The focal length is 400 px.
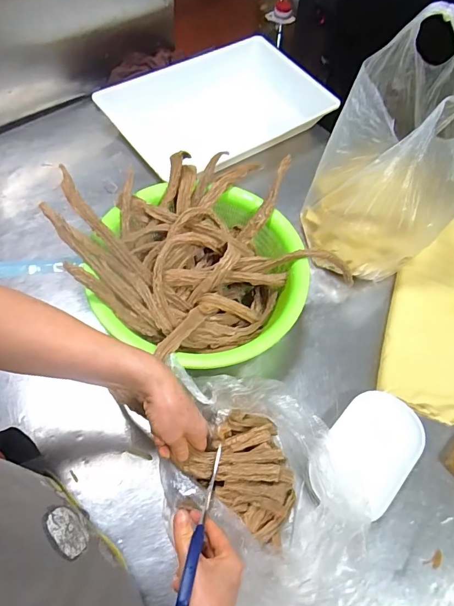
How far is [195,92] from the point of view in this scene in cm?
85.1

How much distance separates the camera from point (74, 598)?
191 mm

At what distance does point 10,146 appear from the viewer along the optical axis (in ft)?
2.427

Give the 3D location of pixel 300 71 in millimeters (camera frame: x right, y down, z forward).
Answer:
(158, -491, 894)

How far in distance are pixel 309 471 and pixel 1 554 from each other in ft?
1.208

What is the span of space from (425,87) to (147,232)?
18.37 inches

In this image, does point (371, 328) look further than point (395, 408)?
Yes

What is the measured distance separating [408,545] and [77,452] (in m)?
0.423

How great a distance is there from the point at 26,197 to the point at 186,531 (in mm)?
588

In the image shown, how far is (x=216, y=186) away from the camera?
583 mm

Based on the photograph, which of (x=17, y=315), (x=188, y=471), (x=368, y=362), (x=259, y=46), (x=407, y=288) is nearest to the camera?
(x=17, y=315)

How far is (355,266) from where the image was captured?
0.627m

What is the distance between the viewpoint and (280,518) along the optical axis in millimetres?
445

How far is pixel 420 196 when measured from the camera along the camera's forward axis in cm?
55.0

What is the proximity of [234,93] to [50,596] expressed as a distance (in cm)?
91.5

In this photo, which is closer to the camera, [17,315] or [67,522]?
[67,522]

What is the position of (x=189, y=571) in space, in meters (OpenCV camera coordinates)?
(-0.033, 0.239, 0.332)

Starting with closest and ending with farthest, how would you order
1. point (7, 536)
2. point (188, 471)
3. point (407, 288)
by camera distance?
point (7, 536) < point (188, 471) < point (407, 288)

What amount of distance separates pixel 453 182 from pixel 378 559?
1.551 feet

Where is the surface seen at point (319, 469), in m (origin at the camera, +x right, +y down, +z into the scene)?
(0.101, 0.181, 0.414)

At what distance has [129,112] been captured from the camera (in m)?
0.806

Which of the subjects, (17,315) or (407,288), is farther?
(407,288)

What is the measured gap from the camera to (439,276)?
654 mm
